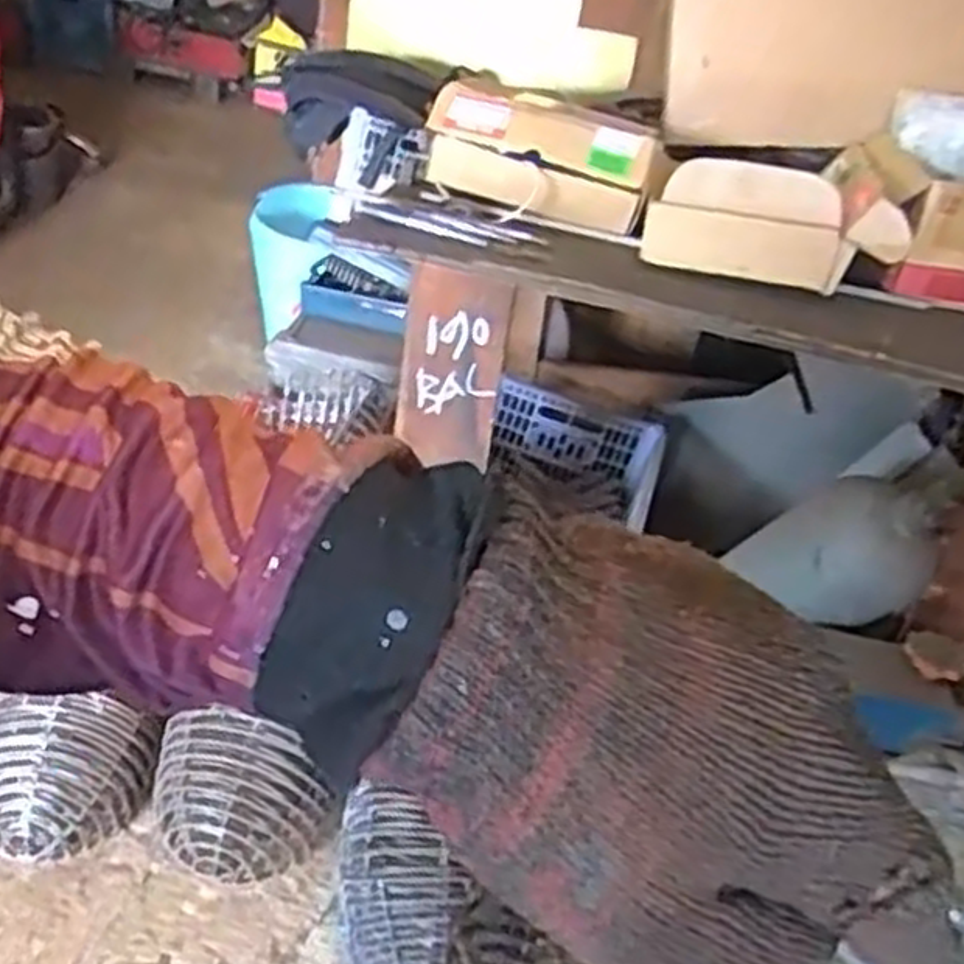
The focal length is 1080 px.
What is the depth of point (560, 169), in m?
1.276
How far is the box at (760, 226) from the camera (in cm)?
122.4
